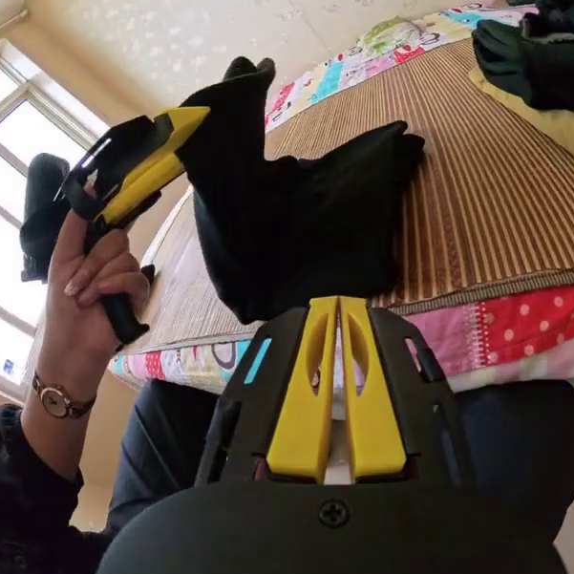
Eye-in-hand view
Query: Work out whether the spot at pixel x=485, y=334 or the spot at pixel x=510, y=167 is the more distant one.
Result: spot at pixel x=510, y=167
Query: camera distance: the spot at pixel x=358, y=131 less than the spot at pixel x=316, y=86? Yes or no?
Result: Yes.
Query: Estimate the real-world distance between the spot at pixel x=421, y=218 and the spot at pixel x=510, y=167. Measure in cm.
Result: 12
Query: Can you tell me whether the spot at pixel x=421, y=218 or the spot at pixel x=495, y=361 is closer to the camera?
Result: spot at pixel x=495, y=361
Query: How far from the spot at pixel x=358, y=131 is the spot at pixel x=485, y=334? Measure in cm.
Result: 43
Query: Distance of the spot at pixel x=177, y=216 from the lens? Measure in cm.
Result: 106
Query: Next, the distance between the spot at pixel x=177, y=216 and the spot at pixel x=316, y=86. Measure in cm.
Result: 75
